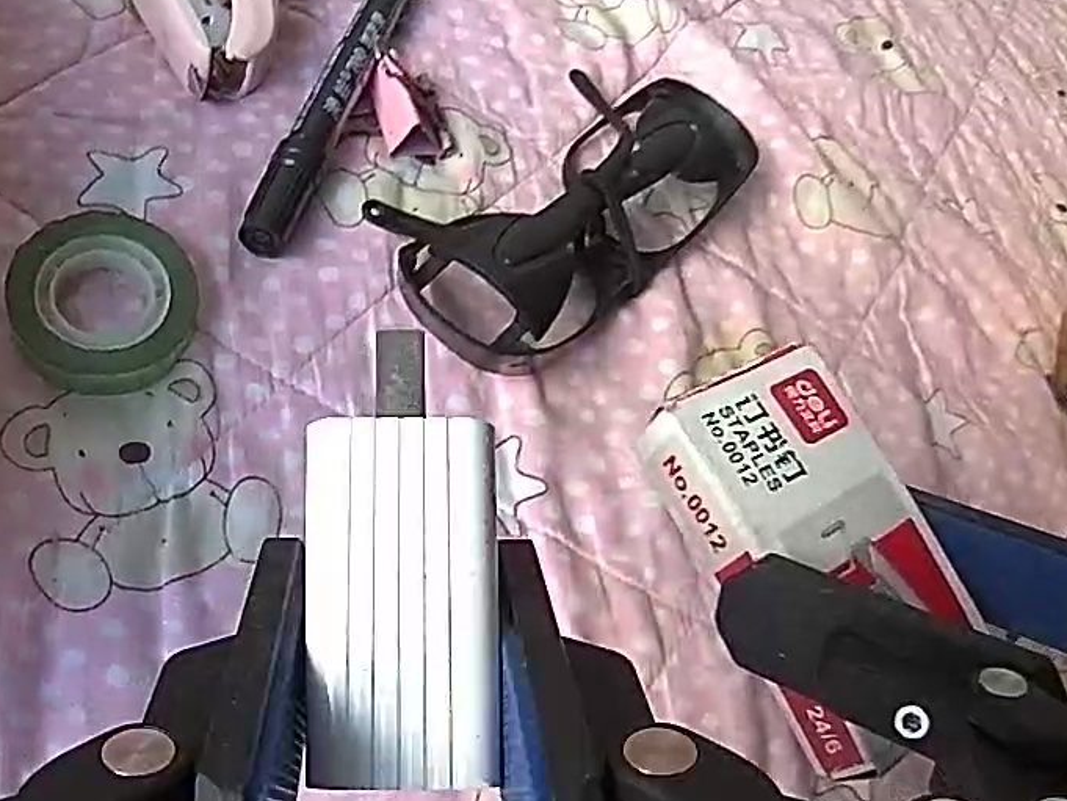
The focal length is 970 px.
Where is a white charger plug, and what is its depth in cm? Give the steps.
Location: (401, 605)
Edges: (306, 601), (497, 601)
Apparent span = 497 - 306 = 191 px
Real span: about 2.0 cm
Distance from the camera = focal length * real span / apparent span = 970 * 2.0 / 191 = 10.2 cm
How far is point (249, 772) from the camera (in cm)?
7.7
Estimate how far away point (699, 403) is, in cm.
15.2
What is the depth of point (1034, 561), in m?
0.136
